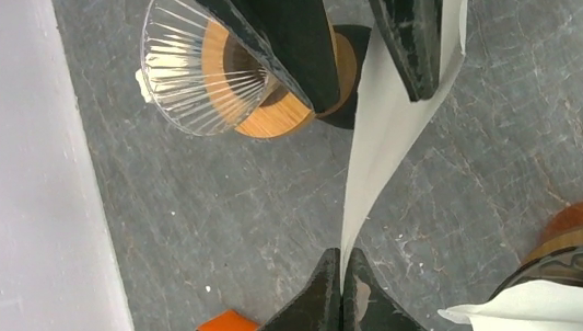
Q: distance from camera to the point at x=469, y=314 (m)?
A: 0.165m
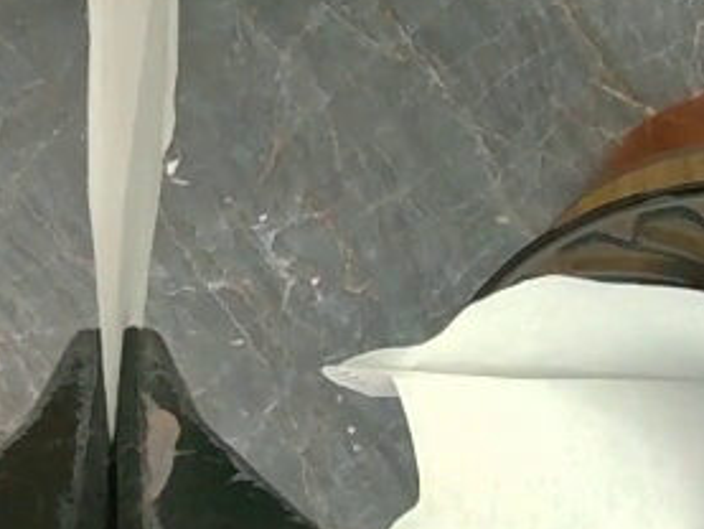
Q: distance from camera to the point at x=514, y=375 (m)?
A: 0.194m
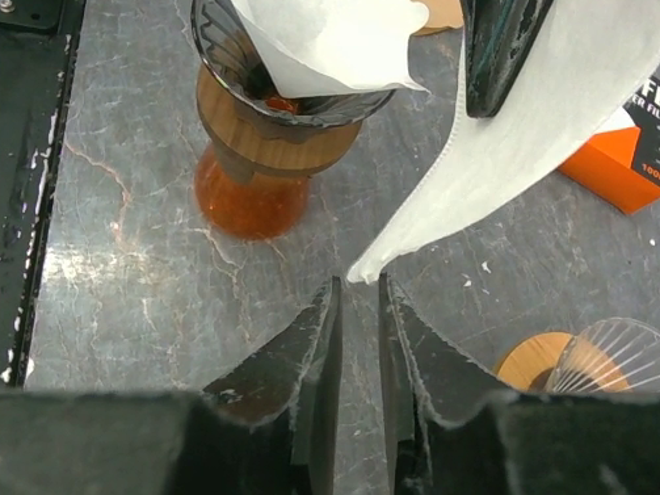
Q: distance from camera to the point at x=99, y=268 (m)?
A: 0.415m
